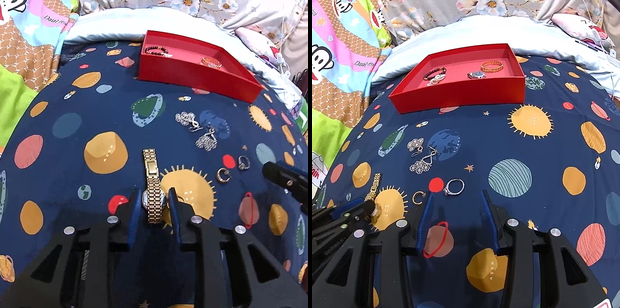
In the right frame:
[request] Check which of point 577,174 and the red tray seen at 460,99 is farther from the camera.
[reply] That would be the red tray seen at 460,99.
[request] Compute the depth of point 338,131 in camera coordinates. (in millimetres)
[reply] The camera is 321 mm from point 338,131.
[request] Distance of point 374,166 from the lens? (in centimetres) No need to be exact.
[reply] Roughly 21 cm from the viewpoint.
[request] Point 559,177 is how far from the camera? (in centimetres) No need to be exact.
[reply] Around 14 cm.
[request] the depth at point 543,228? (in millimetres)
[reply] It's roughly 117 mm from the lens.
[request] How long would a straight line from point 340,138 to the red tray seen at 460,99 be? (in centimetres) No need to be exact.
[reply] 39 cm or so.
